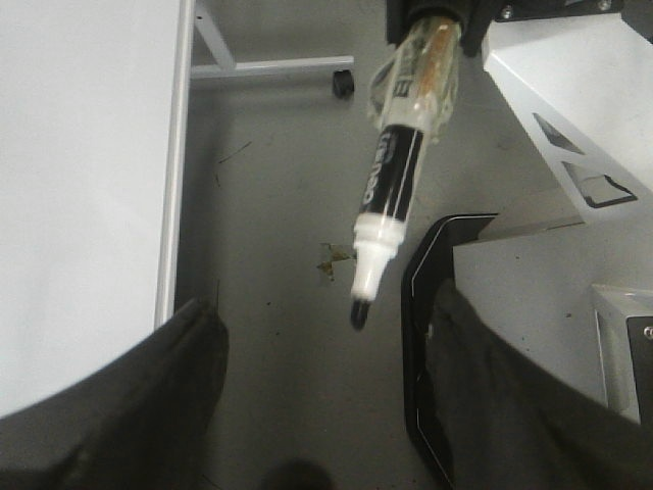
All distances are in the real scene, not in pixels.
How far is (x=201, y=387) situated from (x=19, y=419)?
0.038 metres

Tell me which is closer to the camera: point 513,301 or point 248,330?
point 513,301

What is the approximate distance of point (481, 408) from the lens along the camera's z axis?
3.49 inches

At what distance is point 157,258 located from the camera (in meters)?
0.448

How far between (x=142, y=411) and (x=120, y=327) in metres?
0.368

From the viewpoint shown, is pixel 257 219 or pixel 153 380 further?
pixel 257 219

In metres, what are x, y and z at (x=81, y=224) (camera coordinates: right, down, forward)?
(-0.193, 0.001, 0.395)

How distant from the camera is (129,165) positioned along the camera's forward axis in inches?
17.20

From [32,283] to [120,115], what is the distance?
0.159 meters

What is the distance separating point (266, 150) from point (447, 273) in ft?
1.731

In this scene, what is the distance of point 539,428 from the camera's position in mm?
70

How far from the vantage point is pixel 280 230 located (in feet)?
3.813

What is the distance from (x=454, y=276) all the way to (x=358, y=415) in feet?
1.196

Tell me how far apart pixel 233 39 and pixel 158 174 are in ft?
3.083

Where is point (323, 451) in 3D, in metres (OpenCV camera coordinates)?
(-0.007, 0.475, 1.043)

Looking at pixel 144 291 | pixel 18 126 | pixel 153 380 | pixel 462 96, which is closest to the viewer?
pixel 153 380

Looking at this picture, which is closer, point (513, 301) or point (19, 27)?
point (19, 27)

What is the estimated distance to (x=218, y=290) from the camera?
3.741ft

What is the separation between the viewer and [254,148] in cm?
121.8

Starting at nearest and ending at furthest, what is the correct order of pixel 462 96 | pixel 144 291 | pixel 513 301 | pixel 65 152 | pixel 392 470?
pixel 65 152
pixel 144 291
pixel 513 301
pixel 392 470
pixel 462 96

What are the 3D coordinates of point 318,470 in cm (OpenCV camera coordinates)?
(-1.8, 50.9, 103.6)

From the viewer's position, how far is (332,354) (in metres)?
1.086

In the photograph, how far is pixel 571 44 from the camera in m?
0.400
